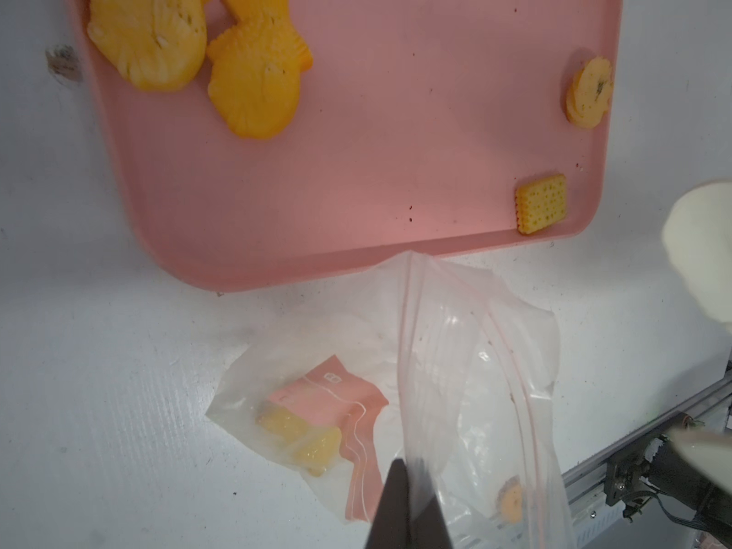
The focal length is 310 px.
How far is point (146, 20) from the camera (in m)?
0.111
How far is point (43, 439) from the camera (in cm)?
13.6
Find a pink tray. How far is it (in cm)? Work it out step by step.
Position in the image: (429, 122)
Endpoints: (107, 145), (606, 145)
Apparent size = 606 - 107 = 499 px
Real size: about 32.3 cm
Depth = focal length * real size / apparent size = 310 * 32.3 / 499 = 20.1 cm
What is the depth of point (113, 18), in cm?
10.9
